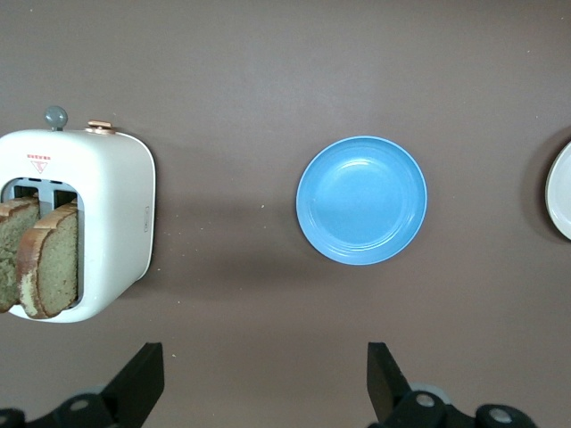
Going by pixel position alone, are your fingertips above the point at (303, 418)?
yes
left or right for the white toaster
left
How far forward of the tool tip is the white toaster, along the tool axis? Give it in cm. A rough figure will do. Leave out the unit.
25
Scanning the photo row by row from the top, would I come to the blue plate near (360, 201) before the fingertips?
yes
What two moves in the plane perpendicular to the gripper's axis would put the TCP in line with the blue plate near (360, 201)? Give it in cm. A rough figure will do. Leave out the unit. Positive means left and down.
-12, -6
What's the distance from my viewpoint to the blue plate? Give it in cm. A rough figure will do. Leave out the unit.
54
